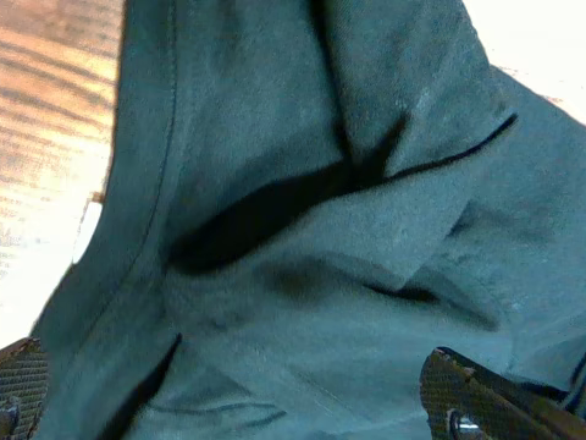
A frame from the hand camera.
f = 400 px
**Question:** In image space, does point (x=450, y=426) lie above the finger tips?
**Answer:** No

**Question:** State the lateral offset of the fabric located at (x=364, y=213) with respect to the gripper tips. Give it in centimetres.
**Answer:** Right: 4.6 cm

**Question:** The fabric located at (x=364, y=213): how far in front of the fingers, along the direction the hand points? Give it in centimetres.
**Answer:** 5.8 cm

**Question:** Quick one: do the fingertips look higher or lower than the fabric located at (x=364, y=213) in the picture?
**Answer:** Lower

